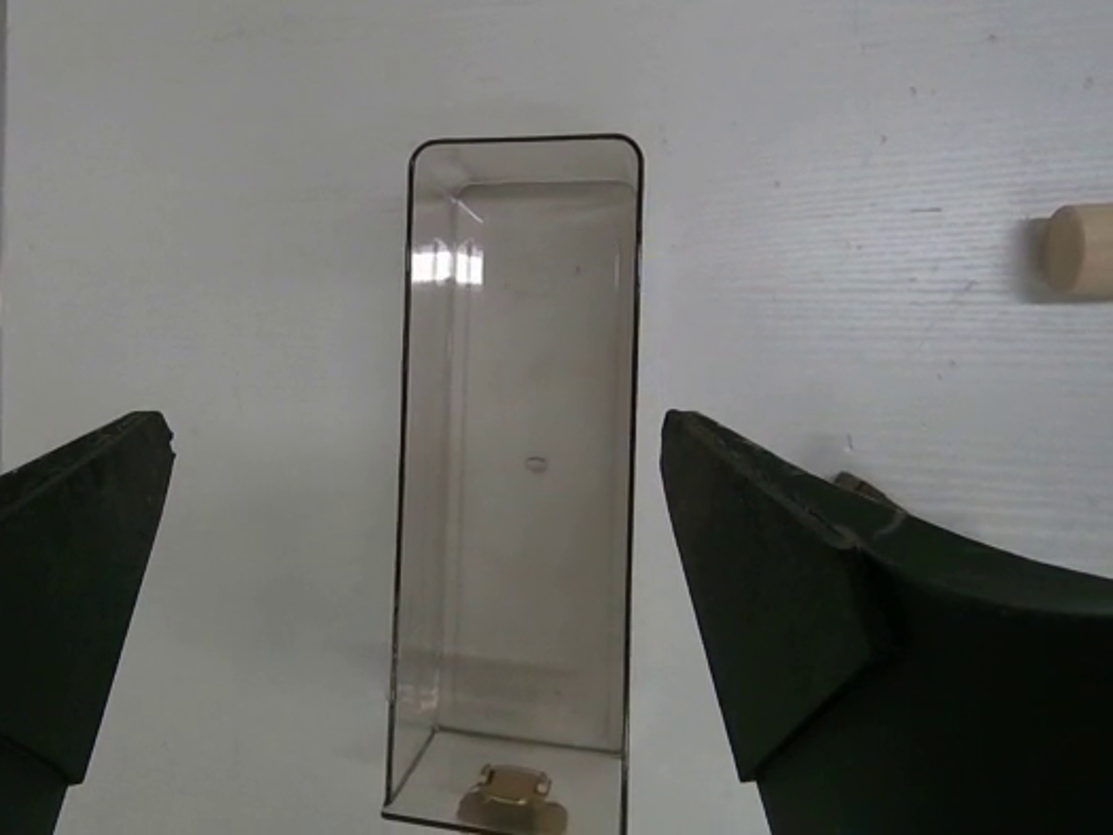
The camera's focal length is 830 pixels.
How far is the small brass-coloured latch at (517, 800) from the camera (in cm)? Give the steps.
True size ≈ 3.0 cm
Edge pixels: (463, 800), (548, 800)
Apparent size = 548 − 463 = 85 px
Distance = focal length × true size / apparent size = 830 × 3.0 / 85 = 29.3 cm
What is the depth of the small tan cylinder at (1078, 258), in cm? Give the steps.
True size ≈ 2.9 cm
Edge pixels: (1078, 206), (1078, 295)
Apparent size = 295 − 206 = 89 px
Distance = focal length × true size / apparent size = 830 × 2.9 / 89 = 27.0 cm
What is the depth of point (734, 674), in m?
0.12
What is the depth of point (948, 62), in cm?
29.6
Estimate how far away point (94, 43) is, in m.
0.38
